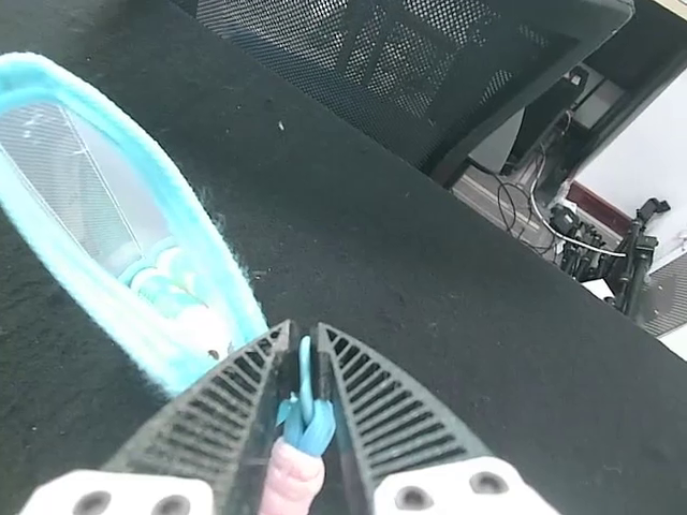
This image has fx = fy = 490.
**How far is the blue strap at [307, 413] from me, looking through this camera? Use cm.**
13.0 cm

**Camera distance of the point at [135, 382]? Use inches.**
11.5 in

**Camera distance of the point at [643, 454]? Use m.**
0.355 m

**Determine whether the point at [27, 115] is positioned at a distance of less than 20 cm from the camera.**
Yes

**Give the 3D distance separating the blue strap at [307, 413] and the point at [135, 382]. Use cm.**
20.0 cm

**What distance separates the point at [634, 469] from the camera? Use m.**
0.347 m

